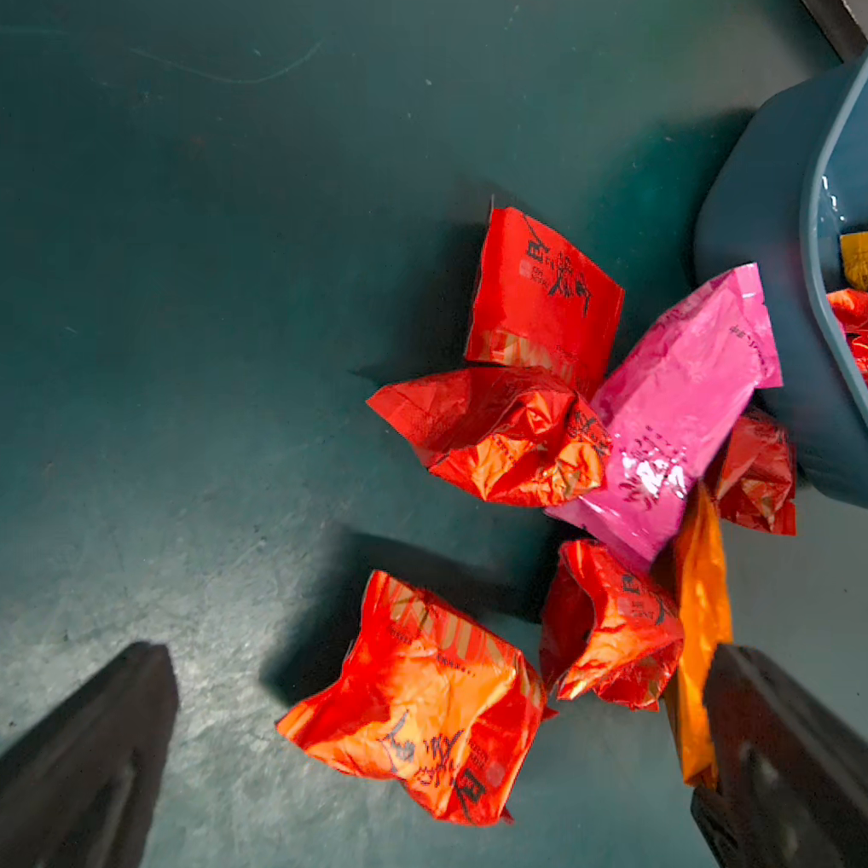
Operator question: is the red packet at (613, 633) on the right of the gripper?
yes
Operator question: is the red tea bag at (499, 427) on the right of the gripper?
yes
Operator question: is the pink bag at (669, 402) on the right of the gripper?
yes
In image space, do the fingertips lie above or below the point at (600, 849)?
above
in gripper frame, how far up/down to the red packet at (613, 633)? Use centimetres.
8.4 centimetres down
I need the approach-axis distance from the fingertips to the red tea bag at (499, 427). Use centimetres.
8.8 centimetres
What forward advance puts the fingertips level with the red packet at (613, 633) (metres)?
0.078 metres
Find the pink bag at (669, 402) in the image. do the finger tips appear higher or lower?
lower
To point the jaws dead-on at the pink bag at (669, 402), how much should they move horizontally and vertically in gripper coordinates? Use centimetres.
8.9 centimetres right, then 2.8 centimetres down
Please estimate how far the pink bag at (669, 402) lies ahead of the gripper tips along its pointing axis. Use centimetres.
13.3 centimetres
